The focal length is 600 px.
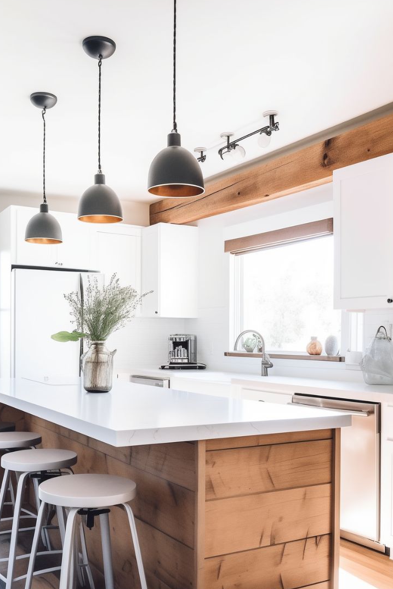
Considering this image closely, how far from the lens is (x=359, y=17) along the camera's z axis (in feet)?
9.65

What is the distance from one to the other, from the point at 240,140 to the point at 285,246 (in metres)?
1.12

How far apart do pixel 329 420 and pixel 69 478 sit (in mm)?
996

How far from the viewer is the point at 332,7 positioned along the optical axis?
9.38 feet

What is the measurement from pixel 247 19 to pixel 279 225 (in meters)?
2.52

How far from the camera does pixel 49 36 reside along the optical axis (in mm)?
3159

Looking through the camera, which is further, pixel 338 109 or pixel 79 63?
pixel 338 109

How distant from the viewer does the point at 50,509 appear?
366cm

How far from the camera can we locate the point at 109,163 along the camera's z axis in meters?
5.43

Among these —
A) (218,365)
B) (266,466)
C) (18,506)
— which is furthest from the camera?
(218,365)

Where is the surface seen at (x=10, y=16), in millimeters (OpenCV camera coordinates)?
(-884, -1309, 2967)

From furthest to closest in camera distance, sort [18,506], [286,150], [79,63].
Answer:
1. [286,150]
2. [79,63]
3. [18,506]

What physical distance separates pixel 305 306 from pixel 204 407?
9.15 feet

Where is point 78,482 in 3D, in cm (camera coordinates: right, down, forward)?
(-43, 69, 216)

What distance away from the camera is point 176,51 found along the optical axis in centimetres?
333

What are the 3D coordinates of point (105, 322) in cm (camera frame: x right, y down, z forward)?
(-49, 16, 320)

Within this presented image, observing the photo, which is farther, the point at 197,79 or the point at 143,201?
the point at 143,201

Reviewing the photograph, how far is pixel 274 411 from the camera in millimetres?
2281

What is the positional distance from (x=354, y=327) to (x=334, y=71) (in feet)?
5.96

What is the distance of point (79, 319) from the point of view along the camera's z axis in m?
3.27

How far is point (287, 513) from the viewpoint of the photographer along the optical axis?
7.01ft

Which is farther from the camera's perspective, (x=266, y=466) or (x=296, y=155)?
(x=296, y=155)

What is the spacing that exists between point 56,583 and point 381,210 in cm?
282
